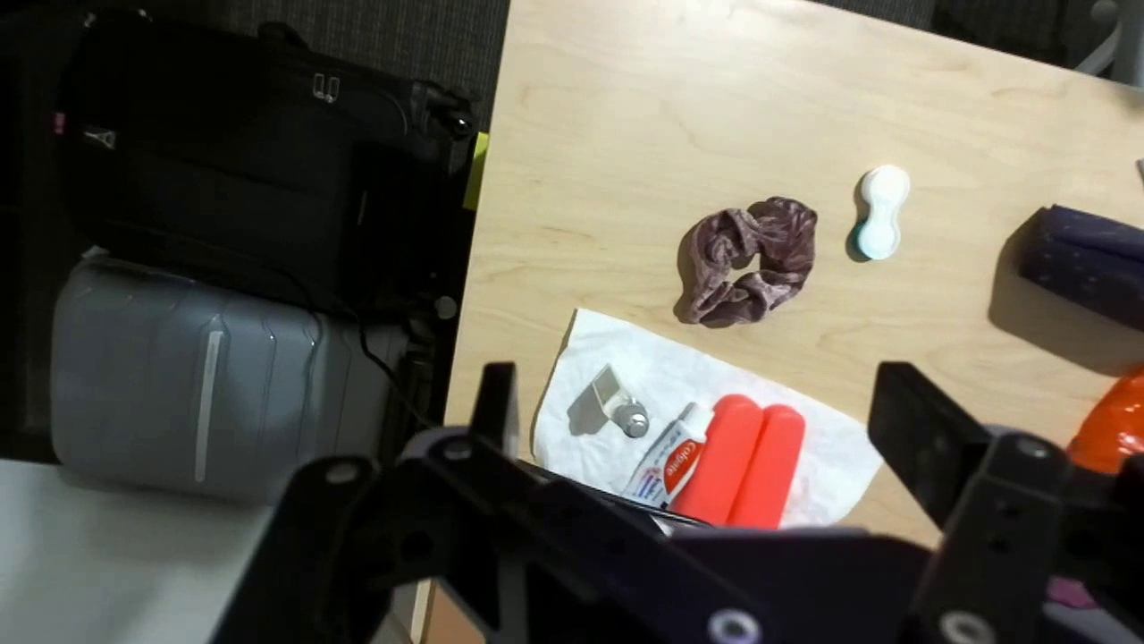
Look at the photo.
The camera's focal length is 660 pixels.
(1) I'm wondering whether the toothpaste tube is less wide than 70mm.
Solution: Yes
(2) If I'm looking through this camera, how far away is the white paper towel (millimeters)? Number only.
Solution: 494
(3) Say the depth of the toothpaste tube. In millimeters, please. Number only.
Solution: 506
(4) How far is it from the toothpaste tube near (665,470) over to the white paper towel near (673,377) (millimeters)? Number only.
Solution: 74
